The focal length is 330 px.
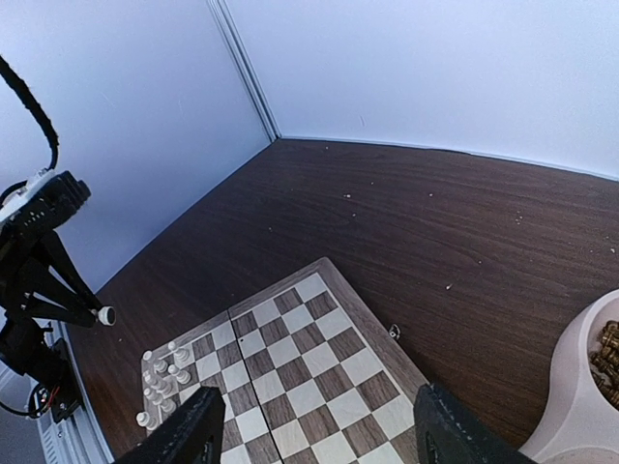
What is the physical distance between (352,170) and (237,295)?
1.026 feet

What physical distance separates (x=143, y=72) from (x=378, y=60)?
0.506 meters

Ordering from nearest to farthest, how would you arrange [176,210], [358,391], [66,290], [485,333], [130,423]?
[66,290] < [358,391] < [485,333] < [130,423] < [176,210]

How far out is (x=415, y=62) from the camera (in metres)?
0.511

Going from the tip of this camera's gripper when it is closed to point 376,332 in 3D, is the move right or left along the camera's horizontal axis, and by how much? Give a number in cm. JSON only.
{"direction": "right", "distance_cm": 5.9}

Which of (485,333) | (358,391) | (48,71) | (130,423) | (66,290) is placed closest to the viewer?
(66,290)

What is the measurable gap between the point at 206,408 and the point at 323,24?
0.676 m

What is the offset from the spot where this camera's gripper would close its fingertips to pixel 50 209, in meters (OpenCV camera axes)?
(-0.154, -0.066, 0.054)

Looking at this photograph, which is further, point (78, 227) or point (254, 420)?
point (78, 227)

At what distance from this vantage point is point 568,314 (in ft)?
0.853

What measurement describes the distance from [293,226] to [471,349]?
33.5 cm

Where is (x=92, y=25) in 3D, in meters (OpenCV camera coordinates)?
(-0.464, -0.427, 0.483)

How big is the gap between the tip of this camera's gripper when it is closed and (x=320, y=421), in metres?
0.196

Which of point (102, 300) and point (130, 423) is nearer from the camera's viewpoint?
point (130, 423)

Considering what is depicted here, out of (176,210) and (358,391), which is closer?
(358,391)

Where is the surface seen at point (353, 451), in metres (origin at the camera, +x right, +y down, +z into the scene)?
(0.032, 0.180, 0.223)

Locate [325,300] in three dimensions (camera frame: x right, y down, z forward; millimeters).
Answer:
(12, 78, 360)

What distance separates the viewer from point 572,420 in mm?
154

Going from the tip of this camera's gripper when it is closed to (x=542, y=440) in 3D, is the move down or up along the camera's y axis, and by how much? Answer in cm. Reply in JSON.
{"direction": "down", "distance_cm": 9.7}

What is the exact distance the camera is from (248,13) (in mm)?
659

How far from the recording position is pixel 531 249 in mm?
338

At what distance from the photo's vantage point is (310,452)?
0.232 m

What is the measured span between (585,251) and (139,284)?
2.304 feet

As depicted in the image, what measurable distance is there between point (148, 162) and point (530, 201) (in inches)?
29.34

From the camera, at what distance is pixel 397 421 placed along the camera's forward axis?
23.2 cm

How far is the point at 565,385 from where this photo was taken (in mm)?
186

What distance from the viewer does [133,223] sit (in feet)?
2.204
